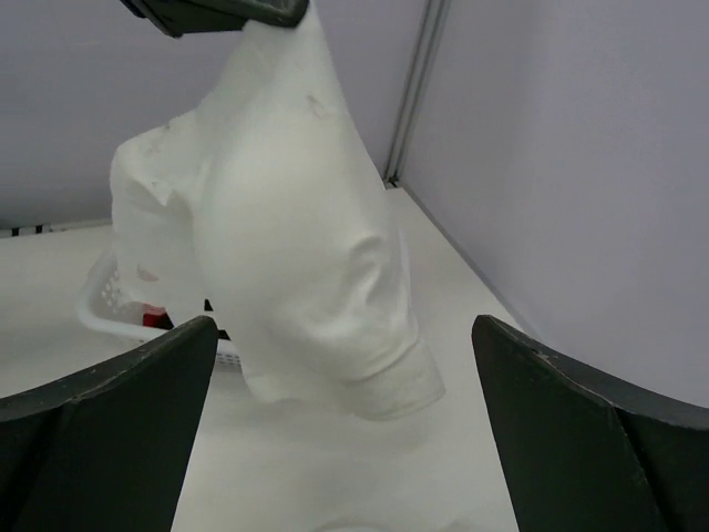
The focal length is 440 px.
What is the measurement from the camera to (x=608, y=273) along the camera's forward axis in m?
0.553

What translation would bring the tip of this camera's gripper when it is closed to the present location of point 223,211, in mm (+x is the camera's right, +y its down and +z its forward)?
(-46, -42, 16)

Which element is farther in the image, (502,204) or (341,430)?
(502,204)

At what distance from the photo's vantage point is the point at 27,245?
61.3 centimetres

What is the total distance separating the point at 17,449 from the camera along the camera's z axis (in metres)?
0.061

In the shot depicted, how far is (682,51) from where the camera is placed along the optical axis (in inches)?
17.25

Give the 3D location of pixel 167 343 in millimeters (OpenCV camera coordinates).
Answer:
(-50, 19, 115)

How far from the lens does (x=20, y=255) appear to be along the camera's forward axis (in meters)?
0.597

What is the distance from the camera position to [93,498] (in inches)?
3.10

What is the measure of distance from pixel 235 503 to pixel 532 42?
671 mm

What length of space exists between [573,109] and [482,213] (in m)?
0.224

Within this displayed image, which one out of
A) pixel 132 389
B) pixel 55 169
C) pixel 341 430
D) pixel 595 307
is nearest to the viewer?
pixel 132 389

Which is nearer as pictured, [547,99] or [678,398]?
[678,398]

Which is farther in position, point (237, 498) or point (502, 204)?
point (502, 204)

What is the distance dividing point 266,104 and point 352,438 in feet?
1.378

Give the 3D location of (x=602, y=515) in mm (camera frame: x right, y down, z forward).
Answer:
(44, 43, 76)

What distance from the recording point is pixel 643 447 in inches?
2.56

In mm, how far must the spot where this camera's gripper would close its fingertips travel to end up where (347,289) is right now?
20

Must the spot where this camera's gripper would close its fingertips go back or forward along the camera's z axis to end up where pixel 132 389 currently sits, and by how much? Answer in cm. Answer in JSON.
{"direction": "back", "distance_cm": 5.7}

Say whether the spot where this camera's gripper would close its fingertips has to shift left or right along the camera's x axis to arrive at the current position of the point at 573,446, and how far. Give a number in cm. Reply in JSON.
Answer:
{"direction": "right", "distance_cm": 4.7}

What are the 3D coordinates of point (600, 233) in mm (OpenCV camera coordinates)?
(316, -47, 553)

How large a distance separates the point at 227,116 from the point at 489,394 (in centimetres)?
14.5

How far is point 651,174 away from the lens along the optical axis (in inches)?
19.08

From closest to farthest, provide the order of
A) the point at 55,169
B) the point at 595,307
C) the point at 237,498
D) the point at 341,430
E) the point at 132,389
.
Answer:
1. the point at 132,389
2. the point at 237,498
3. the point at 341,430
4. the point at 595,307
5. the point at 55,169

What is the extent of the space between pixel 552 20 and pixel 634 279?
0.348 metres

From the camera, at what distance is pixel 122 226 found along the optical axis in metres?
0.241

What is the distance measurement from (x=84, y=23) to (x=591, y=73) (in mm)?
643
